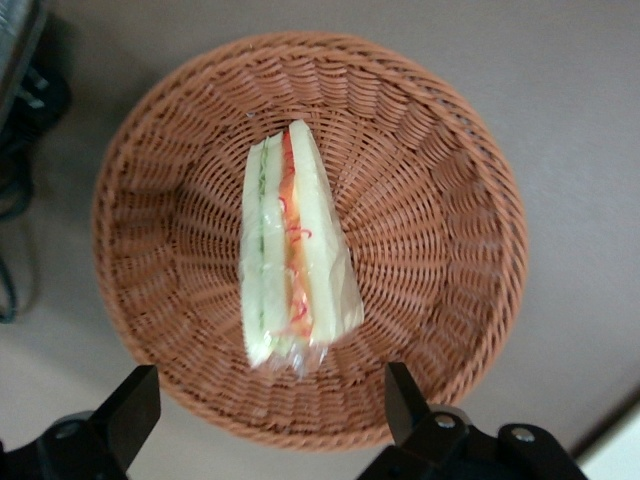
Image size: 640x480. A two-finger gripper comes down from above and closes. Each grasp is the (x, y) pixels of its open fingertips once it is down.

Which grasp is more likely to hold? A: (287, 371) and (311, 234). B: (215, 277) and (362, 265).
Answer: B

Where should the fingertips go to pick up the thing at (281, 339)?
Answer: [[231, 283], [347, 254]]

